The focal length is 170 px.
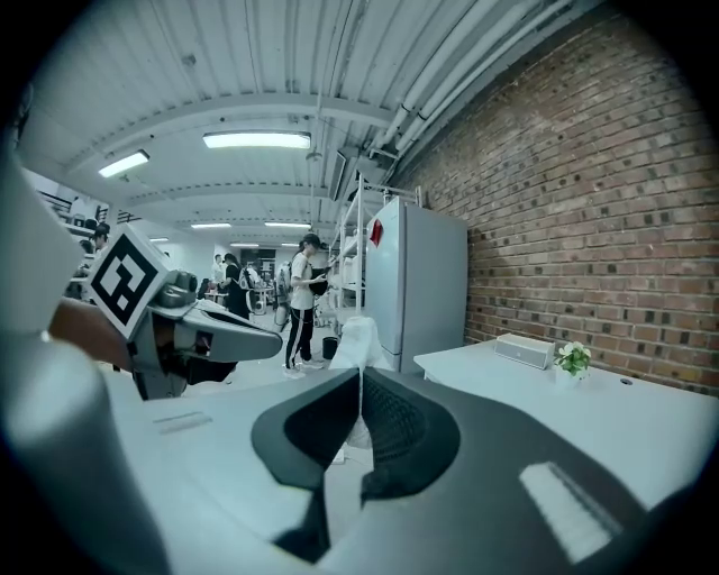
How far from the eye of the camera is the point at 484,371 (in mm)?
508

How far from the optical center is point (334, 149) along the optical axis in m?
1.998

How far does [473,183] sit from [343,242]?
1.577m

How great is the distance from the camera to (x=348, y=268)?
73.91 inches

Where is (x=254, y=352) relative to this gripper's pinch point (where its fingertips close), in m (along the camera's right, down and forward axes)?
(-0.096, 0.011, 0.032)

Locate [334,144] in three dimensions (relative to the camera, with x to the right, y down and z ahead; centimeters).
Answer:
(-38.6, -188.7, 188.2)

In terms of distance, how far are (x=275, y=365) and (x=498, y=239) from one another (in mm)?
2400

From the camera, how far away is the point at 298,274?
164.2cm

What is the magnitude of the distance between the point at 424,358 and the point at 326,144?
2625mm

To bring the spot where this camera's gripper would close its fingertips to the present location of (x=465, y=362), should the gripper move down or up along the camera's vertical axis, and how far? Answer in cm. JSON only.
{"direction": "down", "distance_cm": 26.5}

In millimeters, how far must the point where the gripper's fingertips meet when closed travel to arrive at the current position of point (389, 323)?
810

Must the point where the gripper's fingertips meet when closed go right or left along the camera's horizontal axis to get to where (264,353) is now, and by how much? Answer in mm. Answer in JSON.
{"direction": "left", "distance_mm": 91}

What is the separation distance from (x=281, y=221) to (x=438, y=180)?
3.646m

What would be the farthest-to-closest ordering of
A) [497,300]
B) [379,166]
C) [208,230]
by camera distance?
[208,230] > [379,166] > [497,300]

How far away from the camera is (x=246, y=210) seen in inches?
140.45

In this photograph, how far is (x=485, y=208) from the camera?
0.884 meters

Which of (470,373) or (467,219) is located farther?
(467,219)

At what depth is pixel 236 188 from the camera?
258.3 cm

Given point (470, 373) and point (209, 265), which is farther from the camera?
point (209, 265)

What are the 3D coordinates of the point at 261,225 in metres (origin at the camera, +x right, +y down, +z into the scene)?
(-2.569, -1.506, 3.787)

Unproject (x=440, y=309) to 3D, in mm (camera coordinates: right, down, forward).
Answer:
(450, 143, 925)

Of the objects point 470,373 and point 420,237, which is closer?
point 470,373

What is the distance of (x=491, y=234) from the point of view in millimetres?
865

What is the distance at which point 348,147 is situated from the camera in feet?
5.926

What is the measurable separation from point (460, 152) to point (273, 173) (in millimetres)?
2892

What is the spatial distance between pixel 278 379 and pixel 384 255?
1625mm

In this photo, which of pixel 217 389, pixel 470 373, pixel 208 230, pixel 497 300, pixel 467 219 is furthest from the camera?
pixel 208 230
